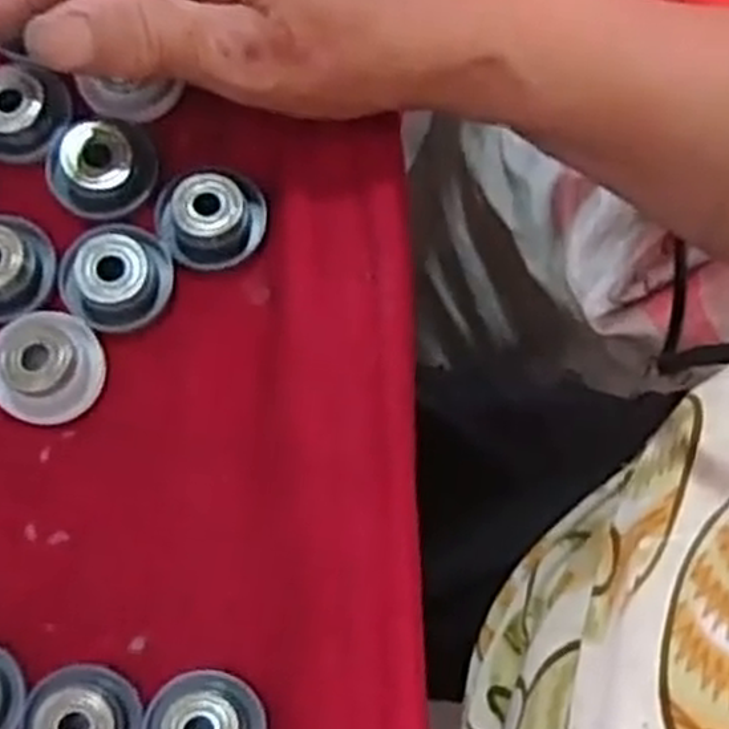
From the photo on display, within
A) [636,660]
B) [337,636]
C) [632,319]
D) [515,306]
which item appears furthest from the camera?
[515,306]

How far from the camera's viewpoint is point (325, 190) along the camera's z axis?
333mm

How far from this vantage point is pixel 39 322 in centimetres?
31.3

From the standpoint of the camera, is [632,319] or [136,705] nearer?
[136,705]

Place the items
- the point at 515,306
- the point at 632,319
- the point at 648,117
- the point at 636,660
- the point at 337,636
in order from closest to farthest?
the point at 636,660, the point at 337,636, the point at 648,117, the point at 632,319, the point at 515,306

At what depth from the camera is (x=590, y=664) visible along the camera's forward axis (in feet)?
0.924

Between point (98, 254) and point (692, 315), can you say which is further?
point (692, 315)

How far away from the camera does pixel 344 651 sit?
11.33 inches

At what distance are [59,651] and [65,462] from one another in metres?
0.056

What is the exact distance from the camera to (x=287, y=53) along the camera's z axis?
0.959 feet

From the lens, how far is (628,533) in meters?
0.288

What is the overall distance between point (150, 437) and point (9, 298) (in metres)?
0.062

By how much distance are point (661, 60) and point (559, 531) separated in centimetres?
20.7

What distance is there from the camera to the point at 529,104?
32.0 centimetres

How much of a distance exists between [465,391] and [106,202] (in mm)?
261

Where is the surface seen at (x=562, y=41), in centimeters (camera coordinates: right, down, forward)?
(5.9, -9.5, 31.1)

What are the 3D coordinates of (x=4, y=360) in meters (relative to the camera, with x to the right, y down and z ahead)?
(-0.103, -0.001, 0.303)

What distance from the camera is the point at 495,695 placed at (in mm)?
402

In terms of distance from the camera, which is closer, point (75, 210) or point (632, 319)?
point (75, 210)

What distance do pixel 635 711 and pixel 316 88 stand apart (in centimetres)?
19.2

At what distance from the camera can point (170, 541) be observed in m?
0.299

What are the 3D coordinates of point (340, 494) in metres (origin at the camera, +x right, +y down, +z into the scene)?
(-0.007, 0.038, 0.299)

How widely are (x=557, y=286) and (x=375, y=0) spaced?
0.319m
